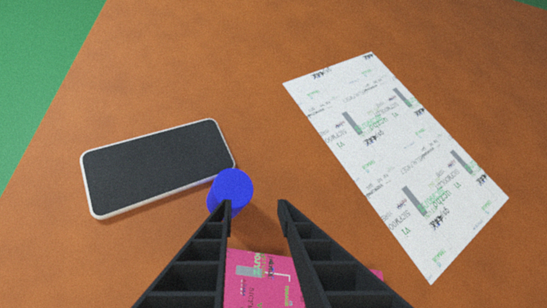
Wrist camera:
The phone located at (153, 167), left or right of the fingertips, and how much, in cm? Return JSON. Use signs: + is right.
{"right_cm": -9.8}

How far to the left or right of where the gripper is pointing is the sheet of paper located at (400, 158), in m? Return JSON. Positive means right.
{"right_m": 0.219}

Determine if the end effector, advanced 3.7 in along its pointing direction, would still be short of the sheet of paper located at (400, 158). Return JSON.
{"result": true}

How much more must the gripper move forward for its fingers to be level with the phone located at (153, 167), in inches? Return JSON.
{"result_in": 5.5}

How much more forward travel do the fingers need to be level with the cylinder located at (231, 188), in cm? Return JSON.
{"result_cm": 10.0}

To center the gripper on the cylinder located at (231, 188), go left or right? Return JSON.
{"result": "left"}

